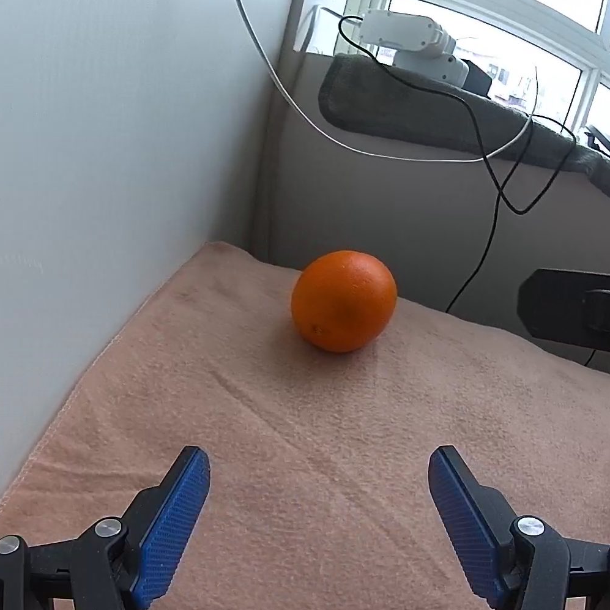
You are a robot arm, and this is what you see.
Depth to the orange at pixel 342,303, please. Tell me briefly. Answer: The orange at pixel 342,303 sits 8.6 inches from the camera.
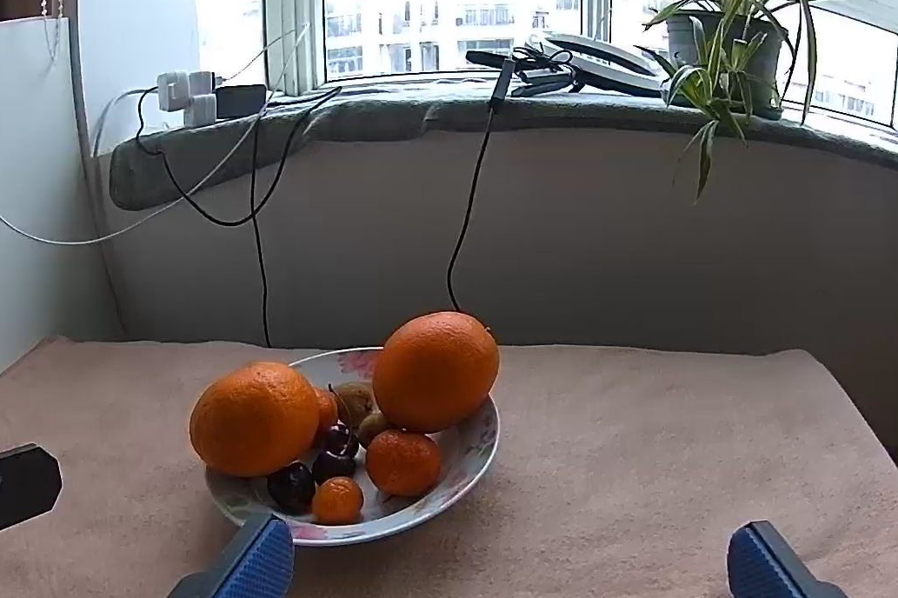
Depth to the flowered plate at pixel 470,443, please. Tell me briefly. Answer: The flowered plate at pixel 470,443 sits 12.0 inches from the camera.
